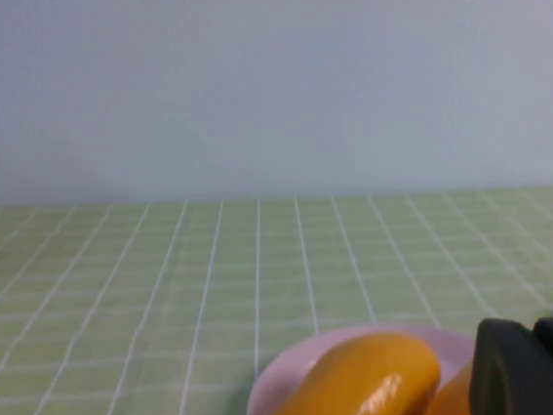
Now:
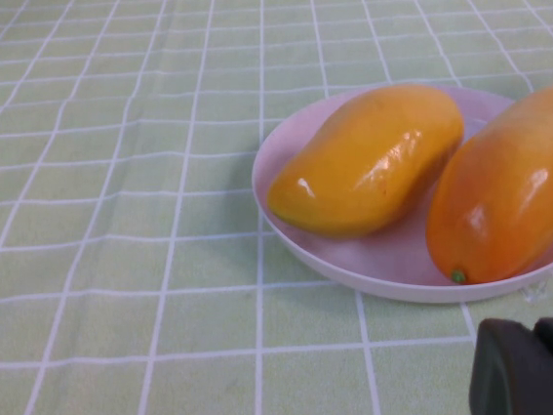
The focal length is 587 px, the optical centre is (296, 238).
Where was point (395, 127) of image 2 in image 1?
[378, 371]
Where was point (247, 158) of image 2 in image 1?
[243, 389]
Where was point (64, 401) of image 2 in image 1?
out of view
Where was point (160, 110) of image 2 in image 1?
[163, 343]
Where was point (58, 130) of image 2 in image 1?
[66, 363]
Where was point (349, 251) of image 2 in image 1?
out of view
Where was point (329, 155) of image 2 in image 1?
[318, 397]
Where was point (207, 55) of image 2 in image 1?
[208, 290]
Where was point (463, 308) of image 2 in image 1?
out of view
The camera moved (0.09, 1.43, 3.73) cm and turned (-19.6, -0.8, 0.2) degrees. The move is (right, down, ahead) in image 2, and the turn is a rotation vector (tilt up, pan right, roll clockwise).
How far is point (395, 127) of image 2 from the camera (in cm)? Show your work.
In image 1: (378, 371)
Lens distortion: small
With the camera's turn undone = (378, 371) rotated by (19.6, 0.8, -0.2) degrees = (385, 167)
Disparity in y = 167 - 127 = 40 px
Pixels from centre = 167 - 238 = -71 px
Depth = (focal length * move down - pixels from centre * move ahead) / disparity = (587 * 1.43 - (-71) * 3.73) / 40 = (839.41 - (-264.83)) / 40 = 1104.24 / 40 = 27.6 cm
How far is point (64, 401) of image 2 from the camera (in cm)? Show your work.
In image 1: out of view, so can't triangulate
Depth ≈ 24.4 cm
